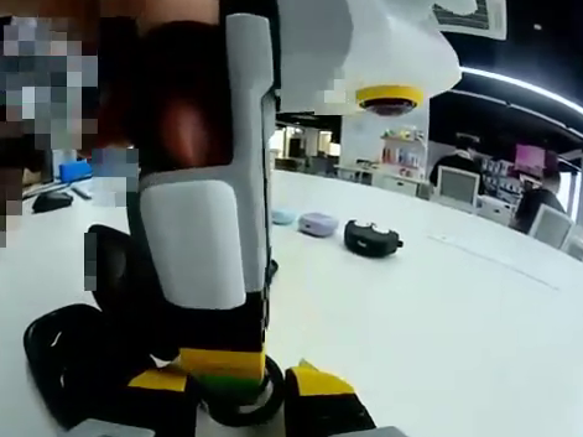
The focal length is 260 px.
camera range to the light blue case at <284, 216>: 15 inches
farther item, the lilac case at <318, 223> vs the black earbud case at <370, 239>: The lilac case
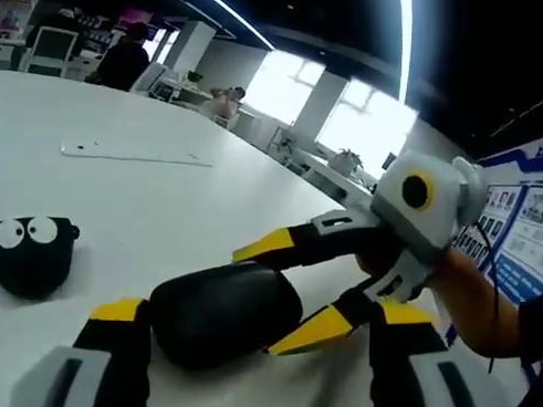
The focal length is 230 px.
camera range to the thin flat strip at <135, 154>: 12 inches
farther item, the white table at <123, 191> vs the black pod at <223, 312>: The white table
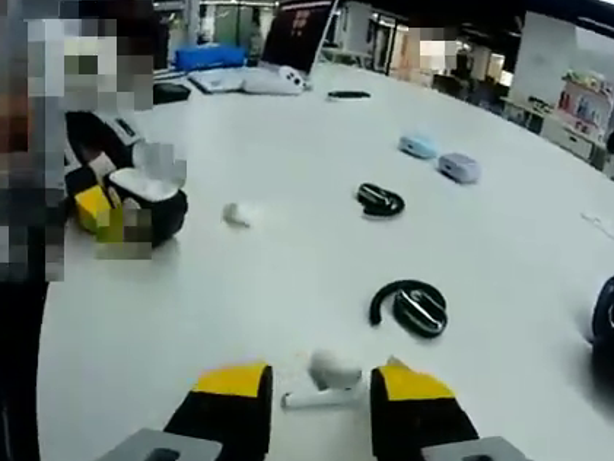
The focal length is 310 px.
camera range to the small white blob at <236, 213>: 8 inches
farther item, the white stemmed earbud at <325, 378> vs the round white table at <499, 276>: The round white table
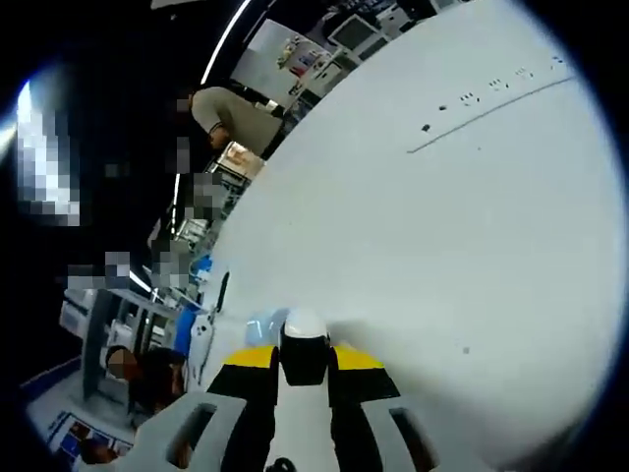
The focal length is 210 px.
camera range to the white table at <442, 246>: 4 inches
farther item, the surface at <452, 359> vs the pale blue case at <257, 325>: The pale blue case at <257, 325>
